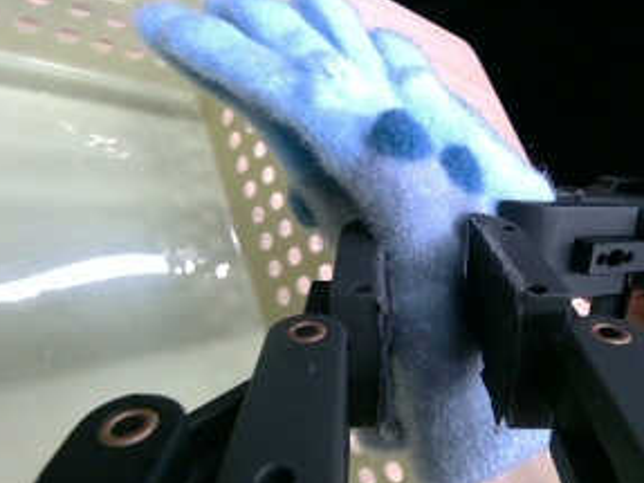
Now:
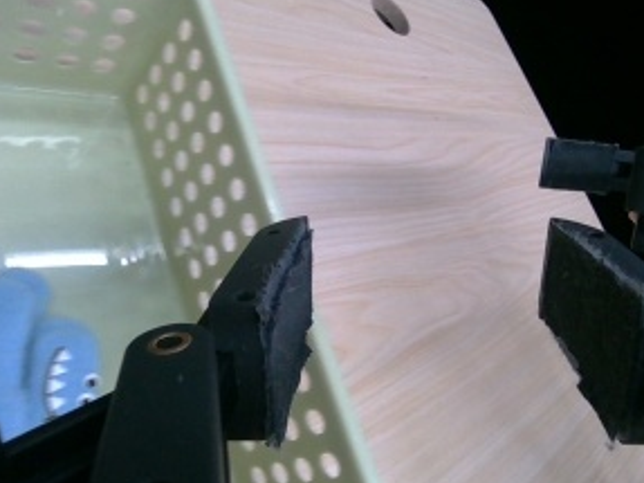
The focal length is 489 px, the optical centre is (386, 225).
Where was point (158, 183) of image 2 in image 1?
[231, 170]
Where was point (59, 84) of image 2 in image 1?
[151, 80]
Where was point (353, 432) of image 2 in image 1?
hidden
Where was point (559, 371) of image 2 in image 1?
hidden
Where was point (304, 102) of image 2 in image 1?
hidden
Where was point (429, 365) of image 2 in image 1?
hidden
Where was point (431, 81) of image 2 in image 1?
hidden
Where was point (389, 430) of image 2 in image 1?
hidden
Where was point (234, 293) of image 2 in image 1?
on the gripper
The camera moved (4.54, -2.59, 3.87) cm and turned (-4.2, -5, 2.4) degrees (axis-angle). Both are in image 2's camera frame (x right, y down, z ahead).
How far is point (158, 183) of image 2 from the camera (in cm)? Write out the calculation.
Same point in image 1: (231, 170)
Lens distortion: small
Corrected for the turn = (231, 170) rotated by (4.2, 5, -2.4) degrees = (273, 141)
Parallax in x = 273 - 158 = 115 px
Pixels from centre = 273 - 386 = -113 px
Depth = (focal length × move right - pixels from centre × move ahead) / parallax = (489 × 4.54 - (-113) × 3.87) / 115 = (2220.06 - (-437.31)) / 115 = 2657.37 / 115 = 23.1 cm
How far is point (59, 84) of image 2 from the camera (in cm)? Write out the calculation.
Same point in image 1: (151, 80)
Lens distortion: small
Corrected for the turn = (151, 80) rotated by (4.2, 5, -2.4) degrees = (190, 55)
Parallax in x = 190 - 59 = 131 px
Pixels from centre = 190 - 386 = -196 px
Depth = (focal length × move right - pixels from centre × move ahead) / parallax = (489 × 4.54 - (-196) × 3.87) / 131 = (2220.06 - (-758.52)) / 131 = 2978.58 / 131 = 22.7 cm
